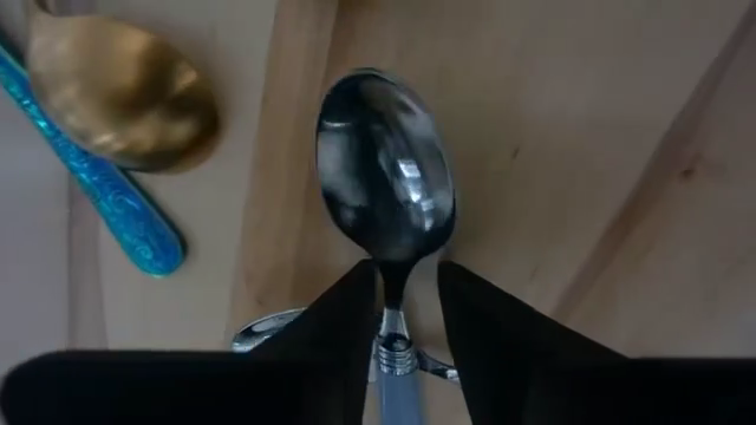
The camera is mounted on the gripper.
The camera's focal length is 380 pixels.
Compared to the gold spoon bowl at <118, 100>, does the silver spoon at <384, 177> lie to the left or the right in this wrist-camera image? right
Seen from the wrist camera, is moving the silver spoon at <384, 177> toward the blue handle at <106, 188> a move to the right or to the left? left
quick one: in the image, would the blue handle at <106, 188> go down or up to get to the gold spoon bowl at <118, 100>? up
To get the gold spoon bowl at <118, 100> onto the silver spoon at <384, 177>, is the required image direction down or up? down
